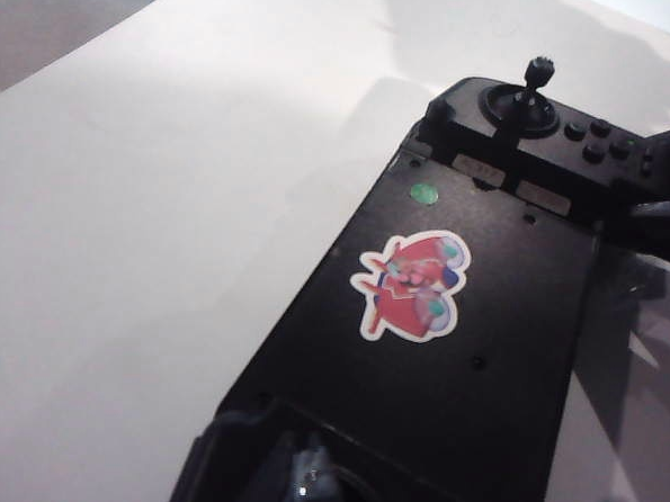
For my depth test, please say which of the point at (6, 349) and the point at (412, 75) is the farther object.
The point at (412, 75) is farther.
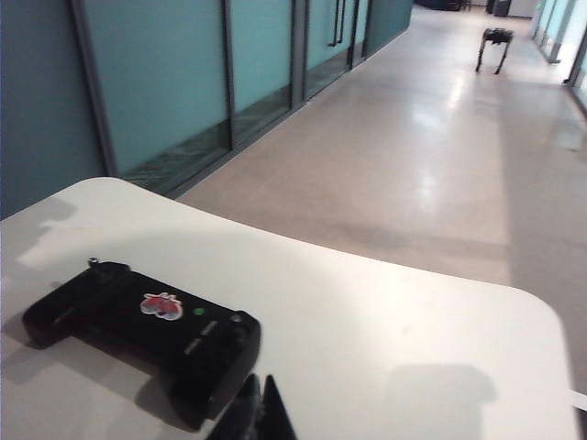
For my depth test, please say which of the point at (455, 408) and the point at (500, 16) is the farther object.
The point at (500, 16) is farther.
